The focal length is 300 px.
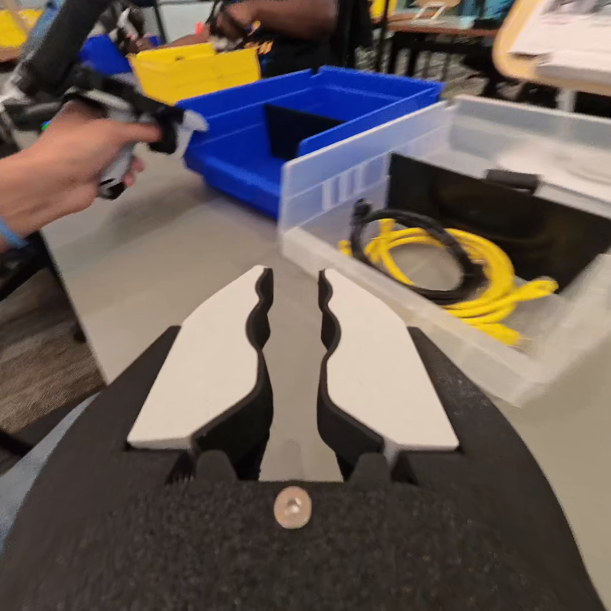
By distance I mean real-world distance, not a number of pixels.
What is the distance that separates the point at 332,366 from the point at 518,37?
0.517 metres

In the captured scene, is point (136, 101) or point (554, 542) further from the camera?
point (136, 101)

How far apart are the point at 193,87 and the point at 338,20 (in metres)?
0.863

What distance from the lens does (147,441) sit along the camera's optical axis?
0.062m

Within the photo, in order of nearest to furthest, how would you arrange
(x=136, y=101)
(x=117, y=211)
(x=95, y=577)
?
(x=95, y=577) < (x=136, y=101) < (x=117, y=211)

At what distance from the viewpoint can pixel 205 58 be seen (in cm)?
75.9

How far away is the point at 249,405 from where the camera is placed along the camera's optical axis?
7.0 centimetres

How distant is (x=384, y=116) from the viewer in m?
0.337

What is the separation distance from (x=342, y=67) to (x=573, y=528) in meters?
1.651

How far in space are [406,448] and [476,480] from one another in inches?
0.50

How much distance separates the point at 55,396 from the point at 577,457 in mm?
1227

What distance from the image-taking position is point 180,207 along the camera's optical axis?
0.385 meters

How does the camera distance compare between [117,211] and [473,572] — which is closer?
[473,572]

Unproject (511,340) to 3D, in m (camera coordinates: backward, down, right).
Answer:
(-0.226, 0.025, 0.148)

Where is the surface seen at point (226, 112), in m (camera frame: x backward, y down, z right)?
(-0.411, -0.269, -0.111)

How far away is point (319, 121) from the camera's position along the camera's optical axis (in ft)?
1.281

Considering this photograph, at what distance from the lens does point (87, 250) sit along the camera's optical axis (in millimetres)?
323

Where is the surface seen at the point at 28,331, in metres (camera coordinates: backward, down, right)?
(-1.111, 0.095, -1.041)

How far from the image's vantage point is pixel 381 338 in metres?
0.091

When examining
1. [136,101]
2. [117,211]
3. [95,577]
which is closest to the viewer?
[95,577]

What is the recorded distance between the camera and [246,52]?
32.76 inches

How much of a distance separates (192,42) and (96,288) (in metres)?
1.322

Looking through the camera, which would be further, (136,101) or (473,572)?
(136,101)
